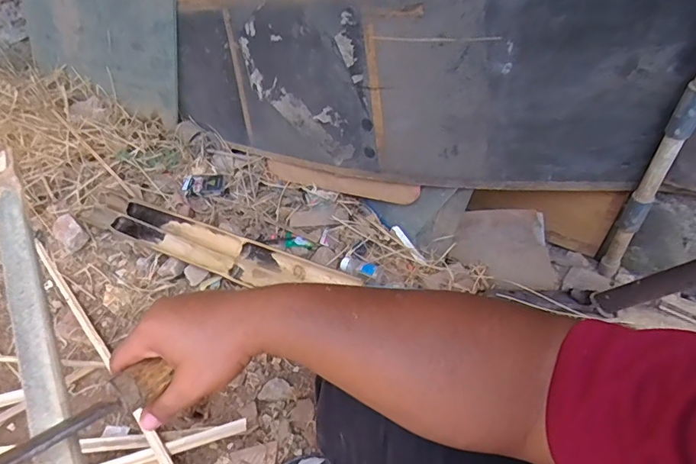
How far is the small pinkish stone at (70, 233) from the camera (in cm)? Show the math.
Opposite edges: (56, 219), (82, 247)
Real size ≈ 9.4 cm
Size in pixels = √((82 − 56)² + (247 − 219)²) = 38 px
Focal length ≈ 460 px
Depth = focal length × real size / size in pixels = 460 × 9.4 / 38 = 113.8 cm
